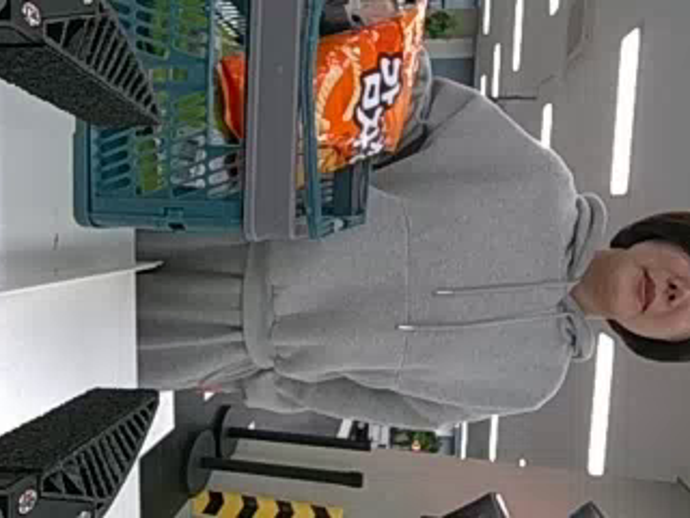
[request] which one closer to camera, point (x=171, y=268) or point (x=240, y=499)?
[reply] point (x=171, y=268)
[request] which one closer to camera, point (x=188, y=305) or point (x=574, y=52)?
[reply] point (x=188, y=305)
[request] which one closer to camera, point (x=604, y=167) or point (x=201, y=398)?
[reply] point (x=201, y=398)
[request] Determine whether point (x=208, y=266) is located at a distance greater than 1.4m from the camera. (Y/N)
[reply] N
